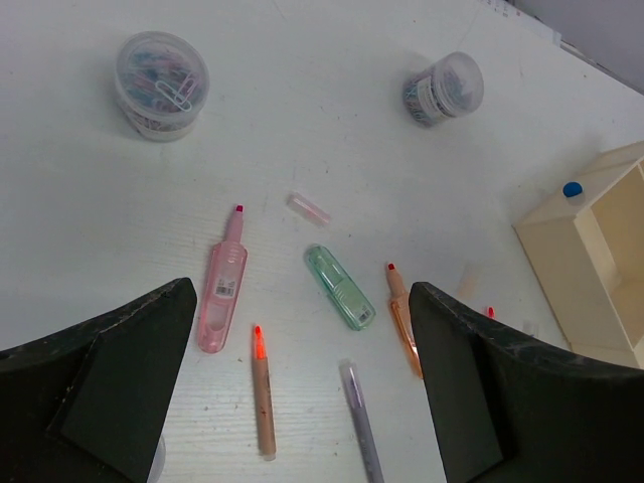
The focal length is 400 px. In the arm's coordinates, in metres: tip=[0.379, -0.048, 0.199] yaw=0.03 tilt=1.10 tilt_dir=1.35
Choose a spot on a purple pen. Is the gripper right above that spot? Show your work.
Purple pen: pixel (362, 423)
Going straight down, the gripper lands at: (210, 298)
Offset right in the picture ≈ 0.140 m
Offset up in the picture ≈ -0.108 m
Picture right, in the arm's axes = (cos(yaw), sin(yaw)) = (cos(0.03), sin(0.03)) = (1.000, 0.030)
Picture up, in the arm's axes = (-sin(yaw), cos(yaw)) = (-0.030, 1.000)
Move = offset right × picture right + offset up × picture up = 0.140 × (1.000, 0.030) + (-0.108) × (-0.030, 1.000) = (0.143, -0.104) m
New position = tip + move = (0.379, -0.048) + (0.143, -0.104) = (0.522, -0.152) m
Distance to move = √(0.143² + (-0.104)²) = 0.177 m
Lined up (within 0.02 m)? 0.177 ≥ 0.02, so no
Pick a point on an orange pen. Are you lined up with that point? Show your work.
Orange pen: pixel (263, 393)
Going straight down, the gripper lands at: (210, 298)
Offset right in the picture ≈ 0.047 m
Offset up in the picture ≈ -0.074 m
Picture right, in the arm's axes = (cos(yaw), sin(yaw)) = (cos(0.03), sin(0.03)) = (1.000, 0.030)
Picture up, in the arm's axes = (-sin(yaw), cos(yaw)) = (-0.030, 1.000)
Move = offset right × picture right + offset up × picture up = 0.047 × (1.000, 0.030) + (-0.074) × (-0.030, 1.000) = (0.049, -0.073) m
New position = tip + move = (0.379, -0.048) + (0.049, -0.073) = (0.428, -0.121) m
Distance to move = √(0.049² + (-0.073)²) = 0.088 m
Lined up (within 0.02 m)? 0.088 ≥ 0.02, so no
